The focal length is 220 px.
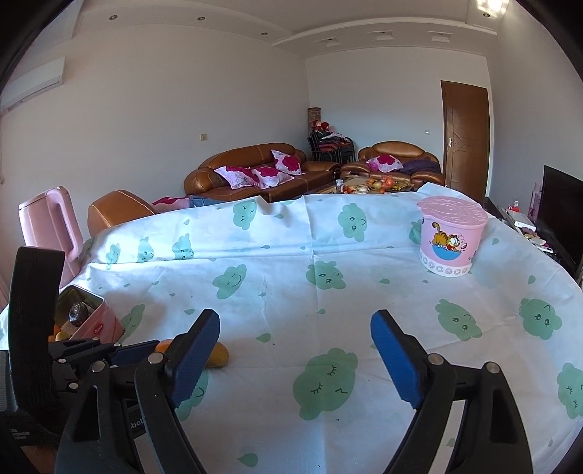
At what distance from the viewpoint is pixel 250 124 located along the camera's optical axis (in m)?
2.869

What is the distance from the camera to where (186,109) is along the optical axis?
2.021 meters

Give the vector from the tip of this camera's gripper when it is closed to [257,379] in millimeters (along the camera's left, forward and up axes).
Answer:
(31, 31, -68)

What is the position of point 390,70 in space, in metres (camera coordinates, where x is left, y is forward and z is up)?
(-1.700, 2.712, 3.193)

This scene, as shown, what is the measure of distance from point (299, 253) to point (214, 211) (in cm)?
16.9

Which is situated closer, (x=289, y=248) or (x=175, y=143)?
(x=289, y=248)

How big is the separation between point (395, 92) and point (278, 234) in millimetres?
4151

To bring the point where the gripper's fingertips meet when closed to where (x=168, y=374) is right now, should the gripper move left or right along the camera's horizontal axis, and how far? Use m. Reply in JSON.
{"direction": "left", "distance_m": 0.046}

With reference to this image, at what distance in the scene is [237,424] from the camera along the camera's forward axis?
0.123 m

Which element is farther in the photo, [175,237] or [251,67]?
[251,67]

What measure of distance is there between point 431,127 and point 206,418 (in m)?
4.249

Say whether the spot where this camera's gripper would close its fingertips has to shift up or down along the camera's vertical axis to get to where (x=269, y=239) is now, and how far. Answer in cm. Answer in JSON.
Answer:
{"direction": "up", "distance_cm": 5.5}

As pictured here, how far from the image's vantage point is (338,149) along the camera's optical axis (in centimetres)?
342.4

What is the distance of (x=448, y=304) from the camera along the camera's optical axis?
8.09 inches

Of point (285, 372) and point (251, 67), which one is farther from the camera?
point (251, 67)

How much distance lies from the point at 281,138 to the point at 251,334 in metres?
3.794

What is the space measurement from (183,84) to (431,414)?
303.7 cm

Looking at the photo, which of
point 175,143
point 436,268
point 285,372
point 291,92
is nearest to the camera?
point 285,372

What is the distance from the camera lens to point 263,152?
2.867 metres

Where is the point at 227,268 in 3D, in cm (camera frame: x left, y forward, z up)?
(9.6, 31.4, -2.5)

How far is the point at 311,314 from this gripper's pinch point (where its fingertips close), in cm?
9.8

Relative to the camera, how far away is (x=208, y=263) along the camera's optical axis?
328 mm

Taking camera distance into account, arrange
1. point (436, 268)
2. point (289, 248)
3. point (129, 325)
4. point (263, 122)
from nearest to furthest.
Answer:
point (129, 325) < point (436, 268) < point (289, 248) < point (263, 122)

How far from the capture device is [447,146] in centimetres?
284.5

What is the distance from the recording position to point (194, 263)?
1.094 ft

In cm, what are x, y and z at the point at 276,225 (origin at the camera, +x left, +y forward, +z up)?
(2.8, 34.3, 3.9)

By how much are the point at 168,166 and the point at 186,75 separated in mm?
1201
